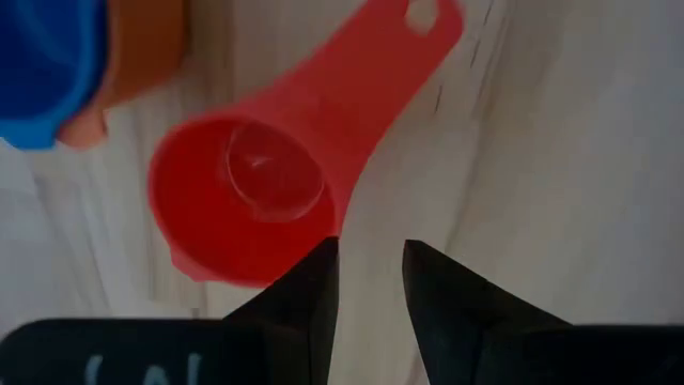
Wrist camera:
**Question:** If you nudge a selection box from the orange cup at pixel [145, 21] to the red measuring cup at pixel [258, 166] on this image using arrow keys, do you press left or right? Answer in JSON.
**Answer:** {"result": "right"}

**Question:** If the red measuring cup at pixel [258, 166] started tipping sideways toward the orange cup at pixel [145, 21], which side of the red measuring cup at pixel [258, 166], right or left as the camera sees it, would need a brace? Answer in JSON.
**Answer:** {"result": "left"}

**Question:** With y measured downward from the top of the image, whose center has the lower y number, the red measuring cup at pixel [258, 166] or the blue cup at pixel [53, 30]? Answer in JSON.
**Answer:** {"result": "the blue cup"}

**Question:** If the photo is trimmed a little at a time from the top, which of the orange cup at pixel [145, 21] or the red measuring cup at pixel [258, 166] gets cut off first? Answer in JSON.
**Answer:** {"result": "the orange cup"}

